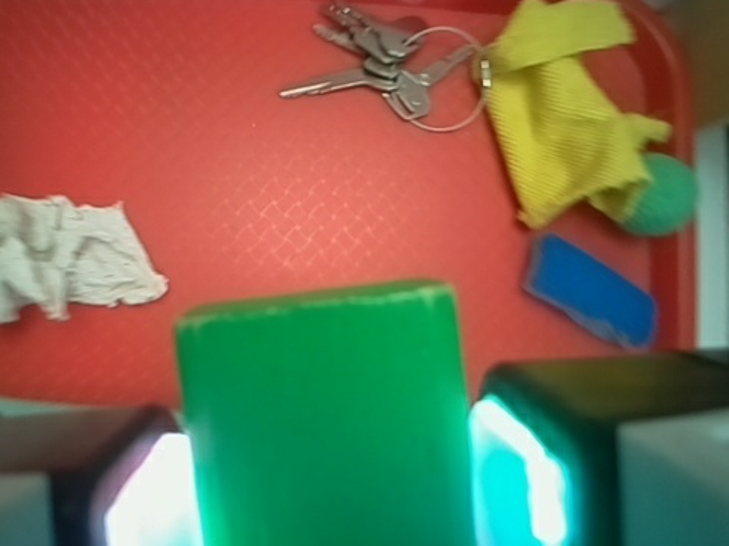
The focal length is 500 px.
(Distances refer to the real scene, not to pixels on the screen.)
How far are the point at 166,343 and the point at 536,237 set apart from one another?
190mm

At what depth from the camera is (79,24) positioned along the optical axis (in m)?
0.226

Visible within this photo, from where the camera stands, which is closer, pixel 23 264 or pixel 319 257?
pixel 23 264

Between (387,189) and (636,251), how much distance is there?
0.441 ft

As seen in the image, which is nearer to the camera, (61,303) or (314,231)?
(61,303)

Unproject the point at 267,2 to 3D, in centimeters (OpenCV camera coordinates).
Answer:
(-4.8, -13.6, 24.1)

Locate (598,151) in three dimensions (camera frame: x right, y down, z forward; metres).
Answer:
(0.103, -0.053, 0.220)

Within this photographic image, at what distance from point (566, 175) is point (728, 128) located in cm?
12.4

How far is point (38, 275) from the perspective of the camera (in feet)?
0.625

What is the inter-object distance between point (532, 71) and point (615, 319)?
123 millimetres

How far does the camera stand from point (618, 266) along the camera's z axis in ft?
0.854

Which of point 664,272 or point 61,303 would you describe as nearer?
point 61,303

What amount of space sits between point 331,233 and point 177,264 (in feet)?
0.247

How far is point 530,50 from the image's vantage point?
219mm

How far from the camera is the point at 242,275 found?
0.237m

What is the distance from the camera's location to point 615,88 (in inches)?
10.33

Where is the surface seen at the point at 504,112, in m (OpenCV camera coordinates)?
(0.068, -0.077, 0.241)

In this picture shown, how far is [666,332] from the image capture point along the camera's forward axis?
10.14 inches

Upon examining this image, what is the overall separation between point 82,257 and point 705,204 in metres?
0.323

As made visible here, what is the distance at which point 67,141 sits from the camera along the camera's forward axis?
0.224m

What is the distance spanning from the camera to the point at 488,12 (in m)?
0.254
